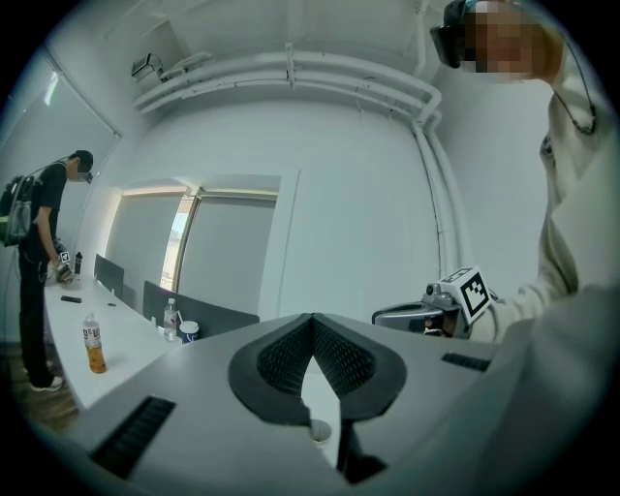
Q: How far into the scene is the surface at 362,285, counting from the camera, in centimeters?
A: 73.8 cm
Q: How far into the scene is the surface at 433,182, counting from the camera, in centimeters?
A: 85.7 cm
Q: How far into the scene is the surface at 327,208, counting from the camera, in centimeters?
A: 82.4 cm
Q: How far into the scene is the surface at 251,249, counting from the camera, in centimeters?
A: 92.6 cm
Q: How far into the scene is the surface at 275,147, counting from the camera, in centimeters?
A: 92.1 cm
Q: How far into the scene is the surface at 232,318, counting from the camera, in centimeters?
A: 57.0 cm
